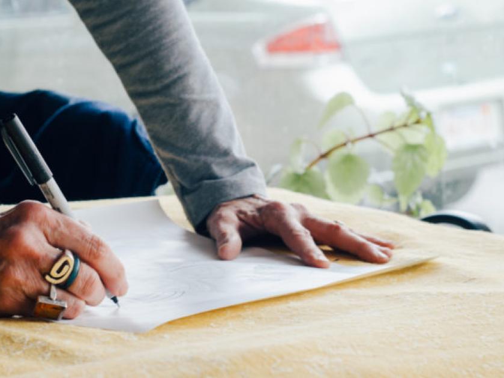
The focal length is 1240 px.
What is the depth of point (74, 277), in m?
0.801
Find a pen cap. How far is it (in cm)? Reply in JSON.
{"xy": [25, 150], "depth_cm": 85.3}
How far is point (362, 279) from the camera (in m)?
0.893
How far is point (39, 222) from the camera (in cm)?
81.3
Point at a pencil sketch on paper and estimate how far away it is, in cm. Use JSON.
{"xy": [192, 270], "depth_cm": 91.9}
